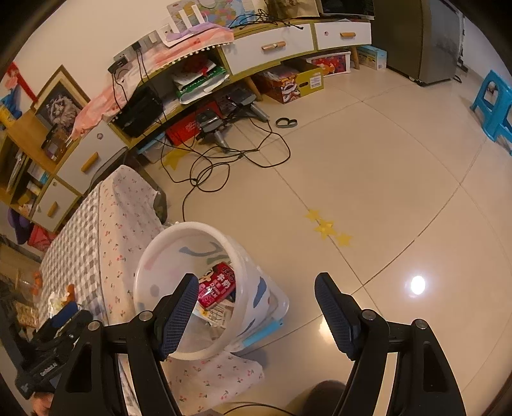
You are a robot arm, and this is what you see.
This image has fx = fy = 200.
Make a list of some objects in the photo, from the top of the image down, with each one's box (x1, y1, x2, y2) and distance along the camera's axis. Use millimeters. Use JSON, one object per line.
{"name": "yellow cardboard box", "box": [254, 58, 324, 104], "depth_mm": 713}
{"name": "red box", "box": [166, 101, 222, 146], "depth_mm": 811}
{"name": "white plastic trash bin", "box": [133, 222, 289, 360], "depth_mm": 281}

